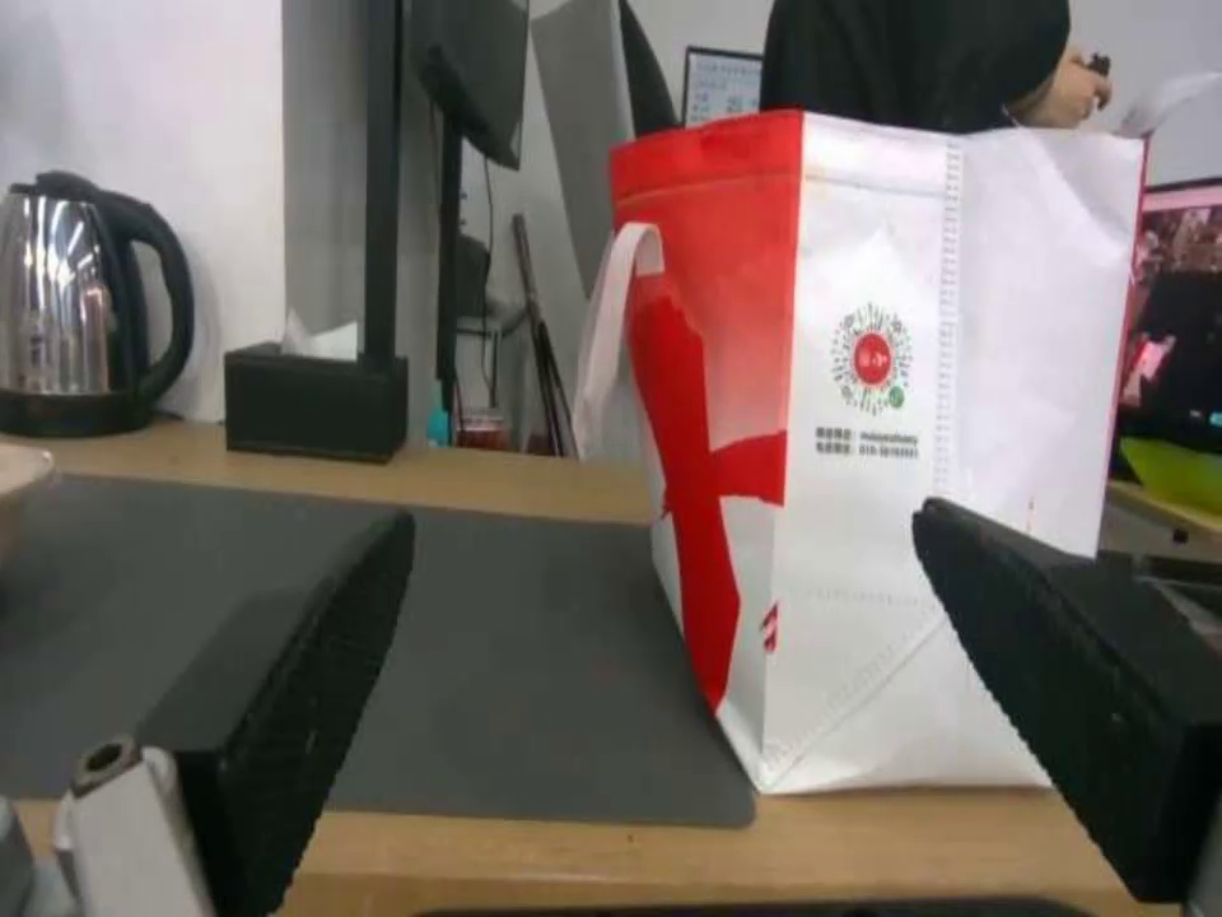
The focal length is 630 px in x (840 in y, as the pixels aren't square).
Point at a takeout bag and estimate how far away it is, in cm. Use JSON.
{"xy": [859, 320], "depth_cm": 32.6}
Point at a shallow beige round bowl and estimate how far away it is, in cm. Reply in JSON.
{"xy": [32, 469], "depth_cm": 43.1}
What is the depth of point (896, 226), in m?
0.325
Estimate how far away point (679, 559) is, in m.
0.398
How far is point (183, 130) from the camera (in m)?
0.832
